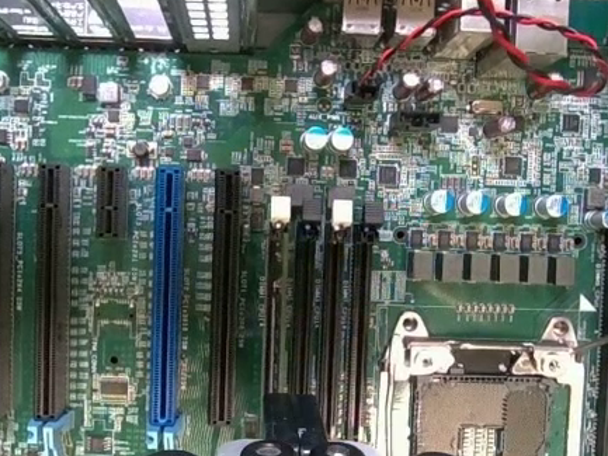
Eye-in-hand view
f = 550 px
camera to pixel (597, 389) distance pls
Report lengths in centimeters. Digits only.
21.4

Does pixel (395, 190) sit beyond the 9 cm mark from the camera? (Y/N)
Y

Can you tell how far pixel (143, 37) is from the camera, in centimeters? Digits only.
18.8

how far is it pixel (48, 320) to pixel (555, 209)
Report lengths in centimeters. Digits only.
18.3

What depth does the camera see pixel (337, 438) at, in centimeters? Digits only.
19.9

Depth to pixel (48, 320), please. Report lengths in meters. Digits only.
0.184

